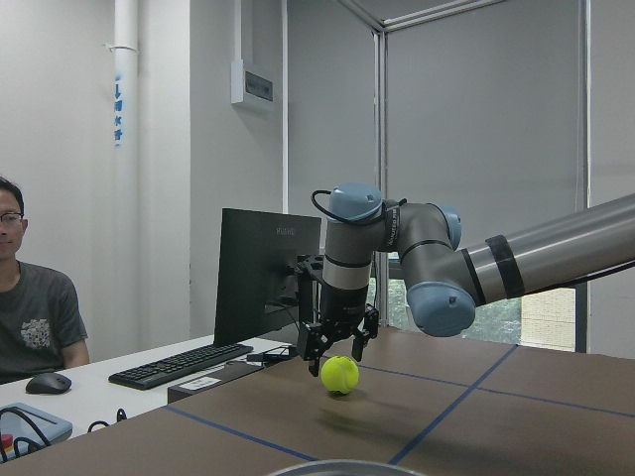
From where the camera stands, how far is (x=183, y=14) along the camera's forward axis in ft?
7.788

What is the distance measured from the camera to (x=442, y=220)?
2.078 feet

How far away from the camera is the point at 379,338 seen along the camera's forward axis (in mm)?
1244

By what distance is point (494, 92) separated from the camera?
7.501 feet

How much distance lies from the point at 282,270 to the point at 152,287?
1479mm

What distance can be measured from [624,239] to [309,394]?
555 mm

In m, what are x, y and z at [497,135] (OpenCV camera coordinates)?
(0.891, -0.518, 2.280)

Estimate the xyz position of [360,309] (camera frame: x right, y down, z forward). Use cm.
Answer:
(6.6, 10.7, 70.5)

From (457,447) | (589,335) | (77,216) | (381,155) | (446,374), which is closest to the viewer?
(457,447)

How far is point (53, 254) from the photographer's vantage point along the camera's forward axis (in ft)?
7.464

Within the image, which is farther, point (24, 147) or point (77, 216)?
point (77, 216)

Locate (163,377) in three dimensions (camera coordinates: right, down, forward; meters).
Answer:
(-0.399, 0.356, 1.191)

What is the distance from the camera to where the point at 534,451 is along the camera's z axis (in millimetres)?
616

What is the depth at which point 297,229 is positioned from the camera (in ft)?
4.342

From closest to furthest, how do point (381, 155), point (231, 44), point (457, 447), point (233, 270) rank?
point (457, 447) → point (233, 270) → point (381, 155) → point (231, 44)

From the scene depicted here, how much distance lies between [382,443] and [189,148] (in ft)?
6.615

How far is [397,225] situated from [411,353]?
0.557m

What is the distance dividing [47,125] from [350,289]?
7.192ft

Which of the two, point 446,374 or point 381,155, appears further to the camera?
point 381,155

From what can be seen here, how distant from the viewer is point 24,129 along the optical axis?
2175mm

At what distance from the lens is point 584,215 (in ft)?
1.762

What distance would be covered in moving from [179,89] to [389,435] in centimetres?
218.4

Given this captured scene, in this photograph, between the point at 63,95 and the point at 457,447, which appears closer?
the point at 457,447
